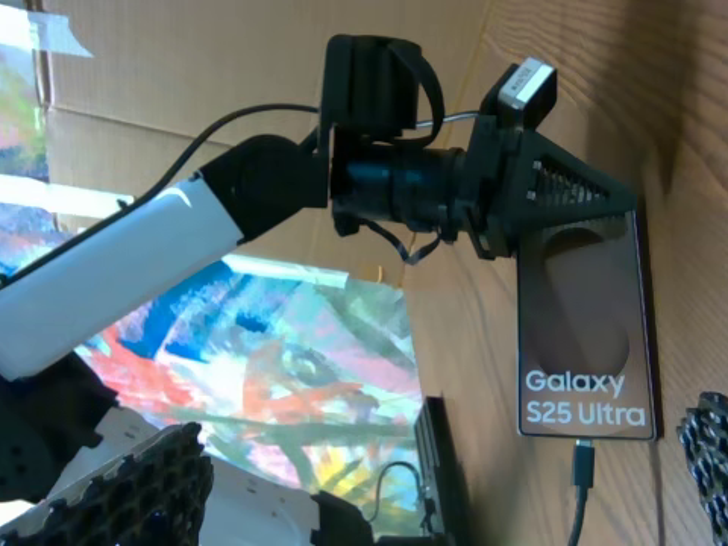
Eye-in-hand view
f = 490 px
which way to nudge the arm for the phone, left or right
Answer: right
how far forward must the claw go to be level with the phone
A rough figure will do. Say it as you would aloud.
Answer: eighteen centimetres
